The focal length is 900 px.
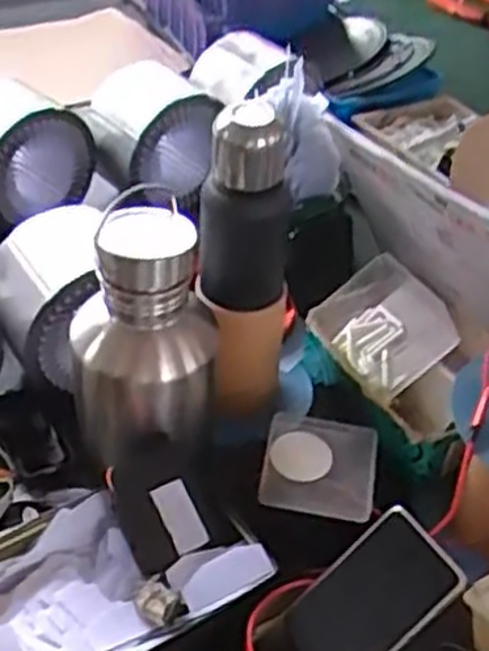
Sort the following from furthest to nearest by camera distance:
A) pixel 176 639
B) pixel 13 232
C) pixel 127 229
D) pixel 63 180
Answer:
1. pixel 63 180
2. pixel 13 232
3. pixel 127 229
4. pixel 176 639

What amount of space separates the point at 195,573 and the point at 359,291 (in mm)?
339

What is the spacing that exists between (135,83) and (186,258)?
0.490 metres

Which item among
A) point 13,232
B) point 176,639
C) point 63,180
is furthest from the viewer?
point 63,180

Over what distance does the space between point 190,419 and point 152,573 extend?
0.131 meters

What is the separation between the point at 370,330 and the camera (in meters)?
0.863

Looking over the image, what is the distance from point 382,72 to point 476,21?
0.563 meters

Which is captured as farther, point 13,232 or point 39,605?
point 13,232

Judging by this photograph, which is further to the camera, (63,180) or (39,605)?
(63,180)

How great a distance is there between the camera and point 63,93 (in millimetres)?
1479

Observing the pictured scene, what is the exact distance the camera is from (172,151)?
104.4cm

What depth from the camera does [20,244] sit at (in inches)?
33.12

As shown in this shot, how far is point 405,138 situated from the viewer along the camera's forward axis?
1232 millimetres

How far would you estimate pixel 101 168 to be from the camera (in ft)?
3.473

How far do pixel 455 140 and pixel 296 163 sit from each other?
27.1 cm

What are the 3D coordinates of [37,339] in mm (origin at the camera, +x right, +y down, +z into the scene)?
(-183, 13, 797)

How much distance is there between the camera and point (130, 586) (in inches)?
26.16

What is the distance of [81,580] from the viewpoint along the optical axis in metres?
0.667

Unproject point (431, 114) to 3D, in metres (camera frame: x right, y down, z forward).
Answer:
(0.255, -0.286, 1.253)

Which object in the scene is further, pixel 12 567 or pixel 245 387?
pixel 245 387

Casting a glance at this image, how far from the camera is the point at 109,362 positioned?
2.350 ft

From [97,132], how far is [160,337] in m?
0.430

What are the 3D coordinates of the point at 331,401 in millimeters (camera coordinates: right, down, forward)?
(80, 71, 832)
